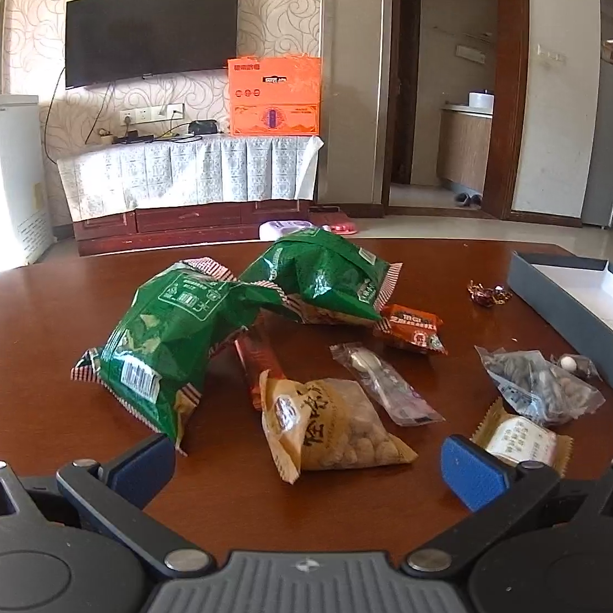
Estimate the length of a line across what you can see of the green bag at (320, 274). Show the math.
Physical size ~ 7.8 cm
Endpoints: (300, 320), (339, 235)
Size in the image = sqrt((339 - 300)**2 + (320 - 235)**2) = 94 px
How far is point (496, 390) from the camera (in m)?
0.28
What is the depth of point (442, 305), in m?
0.38
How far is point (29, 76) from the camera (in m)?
1.46
